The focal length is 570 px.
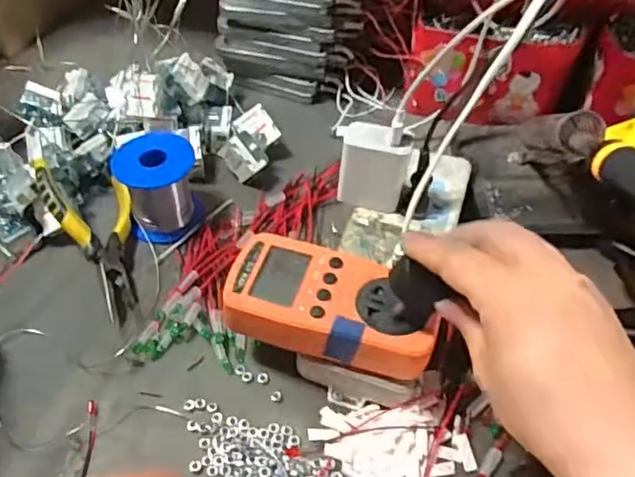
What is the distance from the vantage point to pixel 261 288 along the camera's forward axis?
0.363 metres

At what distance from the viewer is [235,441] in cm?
34.9

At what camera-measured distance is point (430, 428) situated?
0.363 metres

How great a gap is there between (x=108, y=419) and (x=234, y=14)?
0.424 metres

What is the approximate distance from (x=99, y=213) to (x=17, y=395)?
18.7cm

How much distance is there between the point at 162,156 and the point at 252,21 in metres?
0.214

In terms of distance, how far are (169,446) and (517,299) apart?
0.223m

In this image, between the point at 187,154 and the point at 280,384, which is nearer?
the point at 280,384

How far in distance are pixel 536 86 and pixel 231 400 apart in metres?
0.398

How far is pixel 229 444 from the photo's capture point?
13.67 inches

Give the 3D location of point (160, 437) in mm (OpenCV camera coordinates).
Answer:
(-101, 128, 346)

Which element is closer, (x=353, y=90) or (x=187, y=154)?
(x=187, y=154)

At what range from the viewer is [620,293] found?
0.461 metres

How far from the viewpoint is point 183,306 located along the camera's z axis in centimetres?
40.6

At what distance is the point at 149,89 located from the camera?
1.672 feet

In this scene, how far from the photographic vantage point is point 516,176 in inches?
20.68

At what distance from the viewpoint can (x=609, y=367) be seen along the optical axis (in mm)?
238

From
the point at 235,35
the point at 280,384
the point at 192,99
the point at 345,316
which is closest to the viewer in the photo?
the point at 345,316

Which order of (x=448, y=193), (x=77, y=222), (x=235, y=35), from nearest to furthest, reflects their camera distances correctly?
(x=77, y=222) < (x=448, y=193) < (x=235, y=35)

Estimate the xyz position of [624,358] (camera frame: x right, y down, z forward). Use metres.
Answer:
(0.117, 0.048, 0.245)

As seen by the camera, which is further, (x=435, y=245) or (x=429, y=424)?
(x=429, y=424)

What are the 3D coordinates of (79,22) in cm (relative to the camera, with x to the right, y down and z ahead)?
(-31.9, -28.7, 73.6)

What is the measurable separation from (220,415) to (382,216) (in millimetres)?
198
